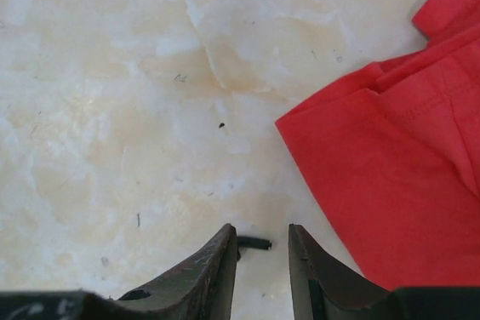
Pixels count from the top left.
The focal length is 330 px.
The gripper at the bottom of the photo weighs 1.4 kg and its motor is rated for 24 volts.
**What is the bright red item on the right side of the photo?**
A piece of red cloth

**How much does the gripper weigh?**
1.4 kg

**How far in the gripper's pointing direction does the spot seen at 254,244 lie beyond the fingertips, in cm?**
1.7 cm

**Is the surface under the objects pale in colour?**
Yes, it is pale.

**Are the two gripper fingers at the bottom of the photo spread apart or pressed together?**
The two gripper fingers are spread apart.

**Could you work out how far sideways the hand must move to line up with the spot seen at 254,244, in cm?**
left 0.6 cm

